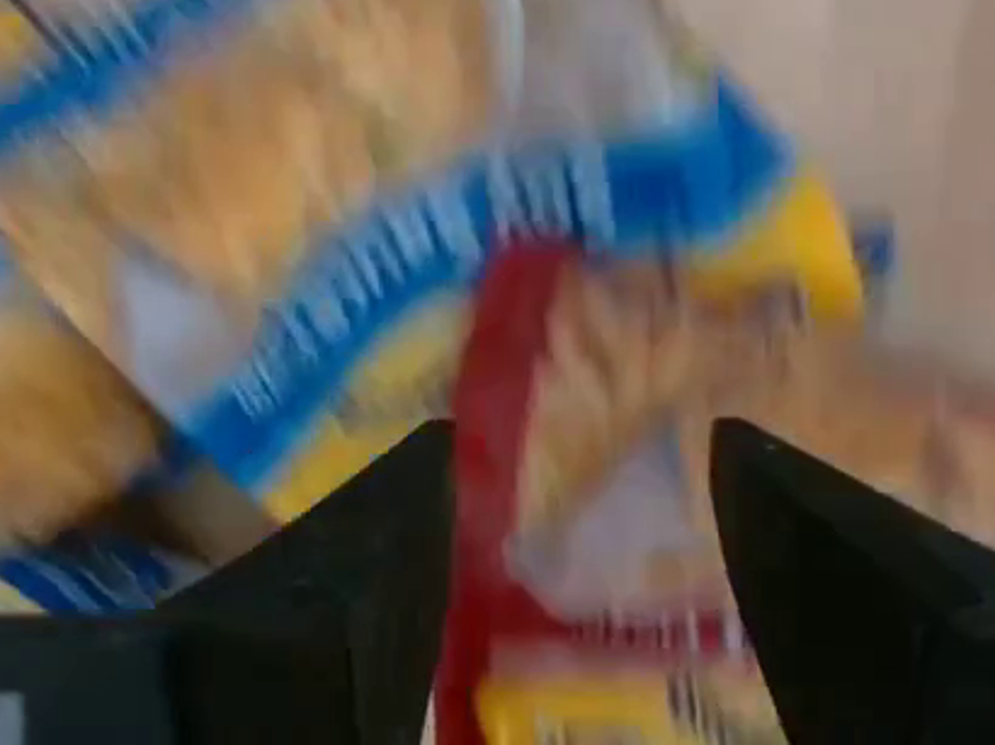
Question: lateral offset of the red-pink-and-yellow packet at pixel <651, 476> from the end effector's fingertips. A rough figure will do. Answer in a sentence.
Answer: I'd say 1 cm right.

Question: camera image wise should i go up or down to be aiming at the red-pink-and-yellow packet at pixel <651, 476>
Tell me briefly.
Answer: Down in the wrist-cam view.

